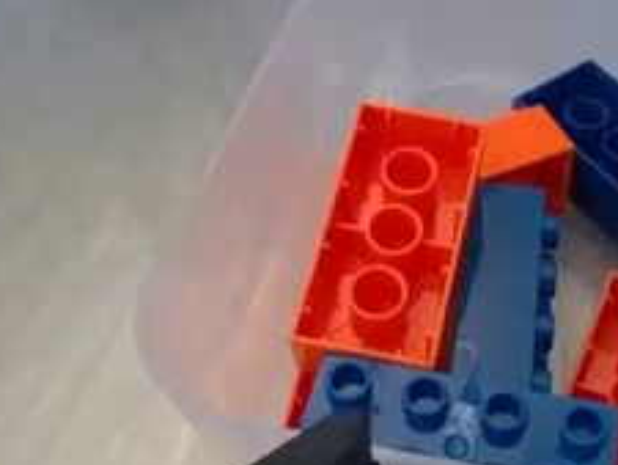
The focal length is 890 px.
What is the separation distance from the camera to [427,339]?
0.626ft

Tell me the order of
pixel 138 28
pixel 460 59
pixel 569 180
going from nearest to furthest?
1. pixel 569 180
2. pixel 460 59
3. pixel 138 28

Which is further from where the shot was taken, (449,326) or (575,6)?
(575,6)

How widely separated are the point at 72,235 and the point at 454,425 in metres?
0.154

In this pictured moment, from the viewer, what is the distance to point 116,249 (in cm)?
27.9

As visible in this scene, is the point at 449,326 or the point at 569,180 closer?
the point at 449,326

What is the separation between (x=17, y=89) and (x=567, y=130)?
0.192m

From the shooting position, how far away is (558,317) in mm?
239

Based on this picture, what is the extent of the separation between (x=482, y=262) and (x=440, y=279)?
1.6 centimetres

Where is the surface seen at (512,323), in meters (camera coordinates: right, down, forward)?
(0.047, 0.021, 0.198)

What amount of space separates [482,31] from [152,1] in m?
0.132

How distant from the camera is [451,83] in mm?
311

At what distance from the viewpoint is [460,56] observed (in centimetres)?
30.6

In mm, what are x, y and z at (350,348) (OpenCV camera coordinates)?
(9, 24, 186)

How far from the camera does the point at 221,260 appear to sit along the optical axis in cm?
19.2

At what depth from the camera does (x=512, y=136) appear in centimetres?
24.0

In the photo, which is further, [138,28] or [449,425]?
[138,28]

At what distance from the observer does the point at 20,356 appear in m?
0.257

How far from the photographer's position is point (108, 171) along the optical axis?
0.988ft

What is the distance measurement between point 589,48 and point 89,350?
0.597 feet

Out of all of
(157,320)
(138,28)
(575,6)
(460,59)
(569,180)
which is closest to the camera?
(157,320)

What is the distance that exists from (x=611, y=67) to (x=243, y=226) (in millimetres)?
154

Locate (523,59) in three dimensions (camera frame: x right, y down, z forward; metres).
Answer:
(0.073, -0.059, 0.299)
